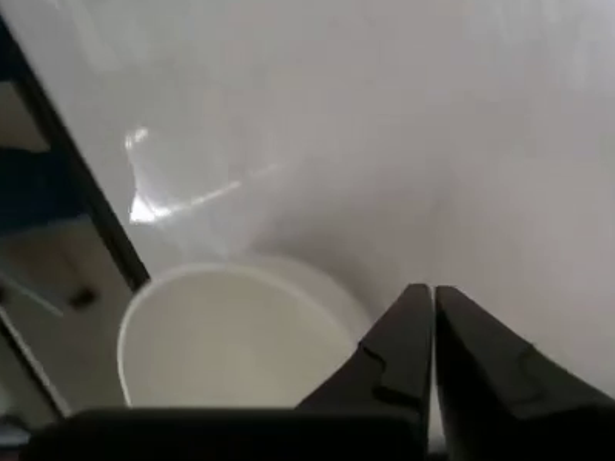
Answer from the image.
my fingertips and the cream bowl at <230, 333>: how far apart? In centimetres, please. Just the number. 22.4
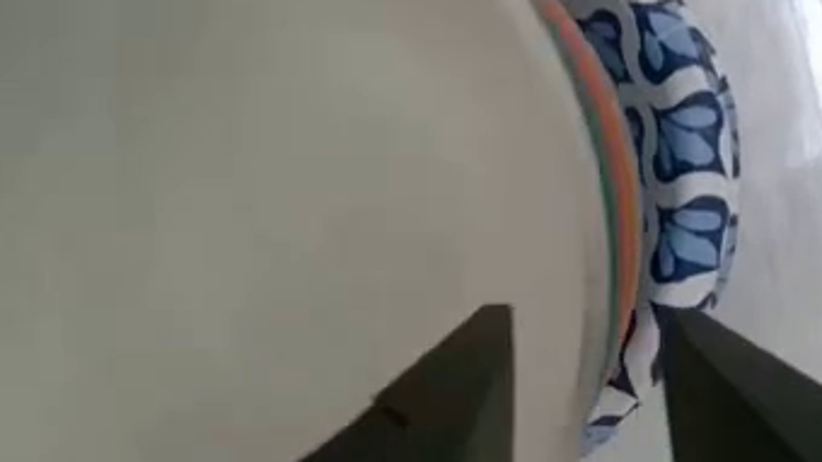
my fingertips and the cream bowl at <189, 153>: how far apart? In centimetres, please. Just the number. 12.6
